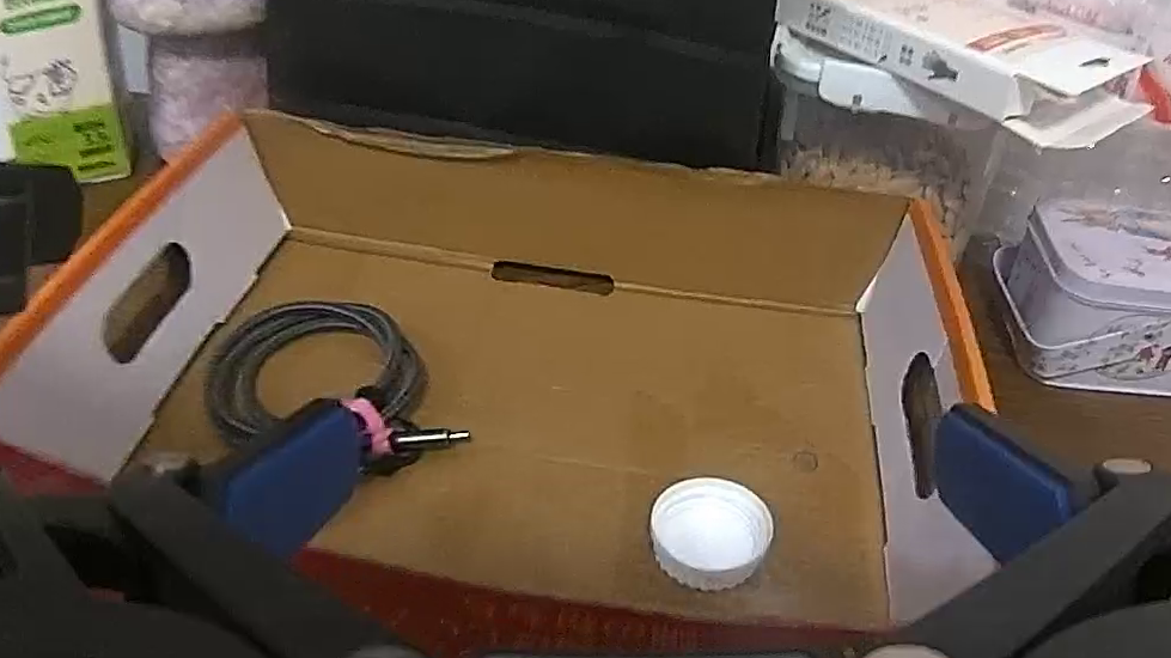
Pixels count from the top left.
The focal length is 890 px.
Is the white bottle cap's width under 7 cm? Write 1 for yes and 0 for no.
1

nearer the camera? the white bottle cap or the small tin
The white bottle cap

